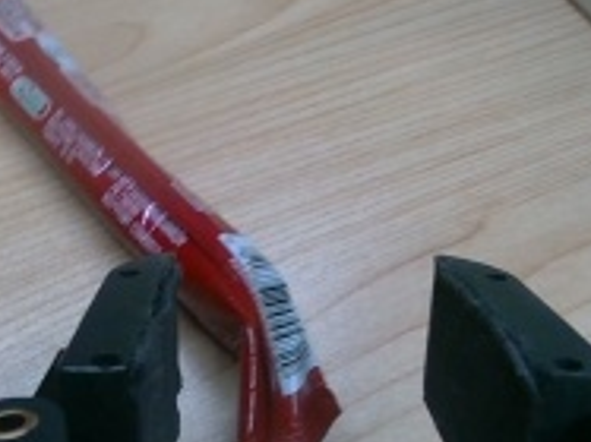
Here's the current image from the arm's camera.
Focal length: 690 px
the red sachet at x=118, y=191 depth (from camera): 5.6 inches
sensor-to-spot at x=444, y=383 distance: 3.8 inches
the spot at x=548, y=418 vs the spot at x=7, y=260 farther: the spot at x=7, y=260
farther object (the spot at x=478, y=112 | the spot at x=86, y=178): the spot at x=478, y=112
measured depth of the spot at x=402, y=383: 5.6 inches
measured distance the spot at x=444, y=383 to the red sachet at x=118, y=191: 3.1 inches
